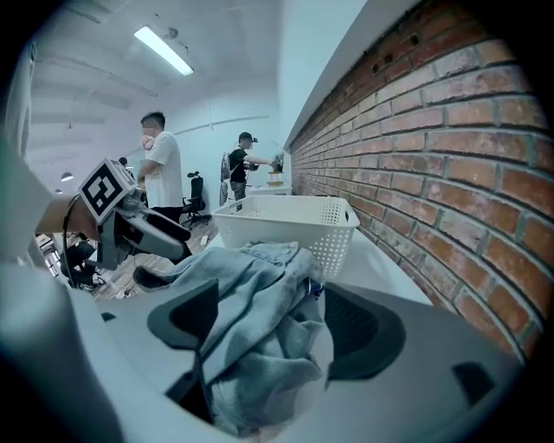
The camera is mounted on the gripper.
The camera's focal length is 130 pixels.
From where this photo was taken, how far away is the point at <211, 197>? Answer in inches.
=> Around 114.2 inches.
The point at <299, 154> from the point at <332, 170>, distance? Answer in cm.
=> roughly 106.3 centimetres
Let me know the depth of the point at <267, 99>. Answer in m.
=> Estimated at 2.081 metres.
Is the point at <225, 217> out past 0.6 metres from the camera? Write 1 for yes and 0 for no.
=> 0
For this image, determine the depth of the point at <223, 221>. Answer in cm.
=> Maybe 30.7 centimetres.
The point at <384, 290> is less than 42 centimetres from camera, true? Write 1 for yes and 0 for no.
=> 1
